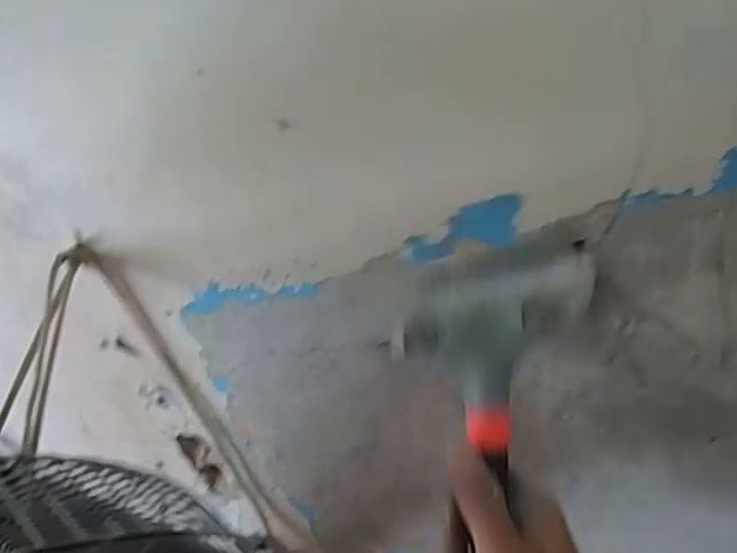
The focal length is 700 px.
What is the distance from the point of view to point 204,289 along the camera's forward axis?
0.397 meters

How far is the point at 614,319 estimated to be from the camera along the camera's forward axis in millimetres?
340

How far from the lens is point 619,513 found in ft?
1.375

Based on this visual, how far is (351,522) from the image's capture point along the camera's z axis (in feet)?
1.600

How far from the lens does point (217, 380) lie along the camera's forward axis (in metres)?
0.435

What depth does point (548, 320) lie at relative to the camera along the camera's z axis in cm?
32.4

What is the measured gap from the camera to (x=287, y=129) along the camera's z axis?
0.324 meters
